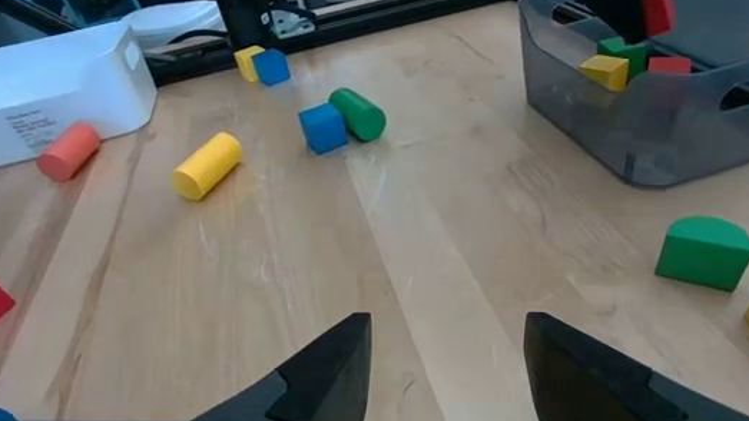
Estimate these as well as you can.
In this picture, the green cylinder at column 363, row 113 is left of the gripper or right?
I'd say left.

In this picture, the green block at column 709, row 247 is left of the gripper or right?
I'd say right.

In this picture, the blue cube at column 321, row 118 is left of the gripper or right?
I'd say left.

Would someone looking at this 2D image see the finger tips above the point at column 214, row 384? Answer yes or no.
Yes.

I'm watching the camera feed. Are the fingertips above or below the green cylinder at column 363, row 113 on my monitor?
In the picture, the fingertips are below the green cylinder at column 363, row 113.

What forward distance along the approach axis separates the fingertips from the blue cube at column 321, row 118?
31.1 cm forward.

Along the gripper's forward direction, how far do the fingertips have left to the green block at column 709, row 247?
Around 12.1 cm forward.

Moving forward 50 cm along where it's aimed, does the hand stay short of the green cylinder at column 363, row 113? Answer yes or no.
No

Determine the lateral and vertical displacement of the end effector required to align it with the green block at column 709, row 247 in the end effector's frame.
It's 14.2 cm right and 2.3 cm down in the gripper's frame.

